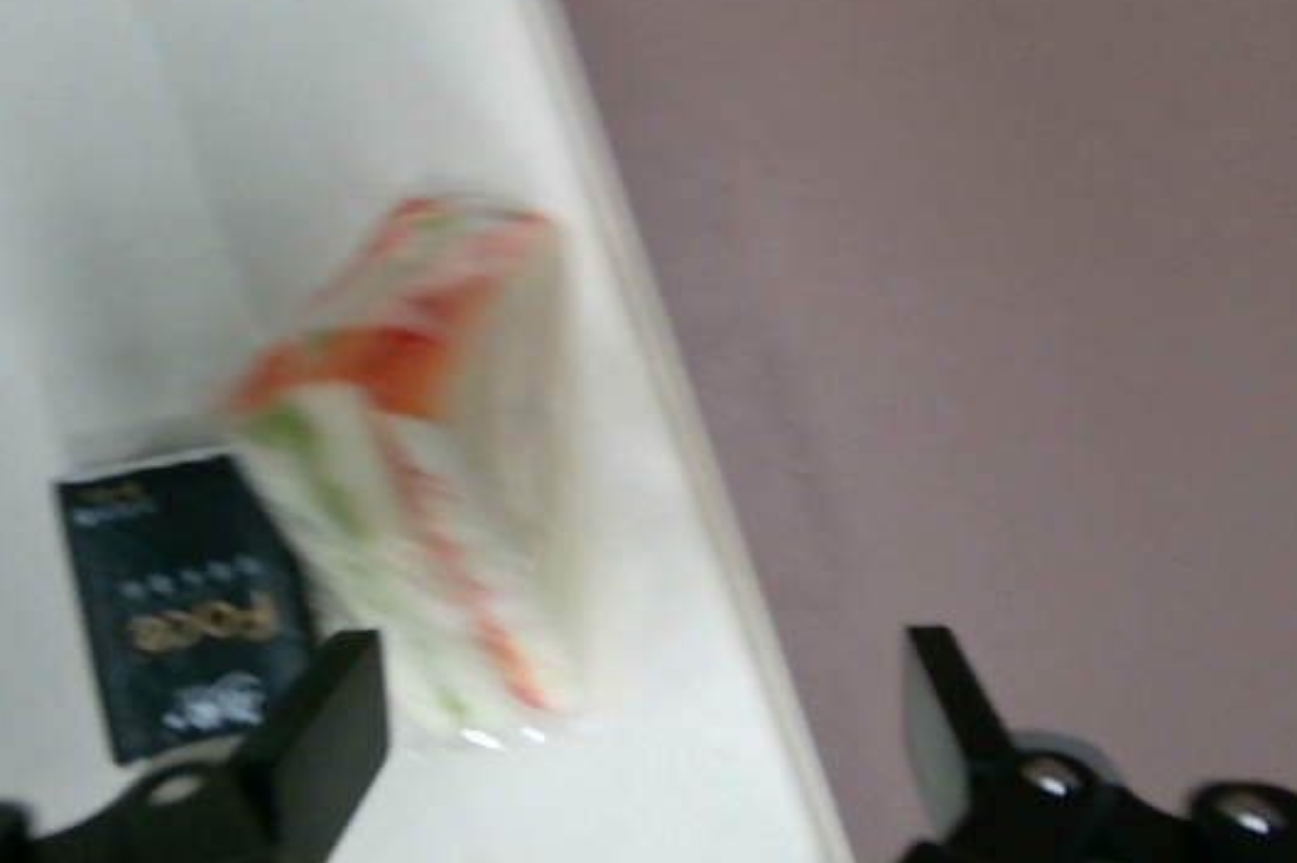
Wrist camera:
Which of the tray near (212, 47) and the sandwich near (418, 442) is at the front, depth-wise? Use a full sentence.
Checking the tray near (212, 47) against the sandwich near (418, 442), the one with less depth is the sandwich.

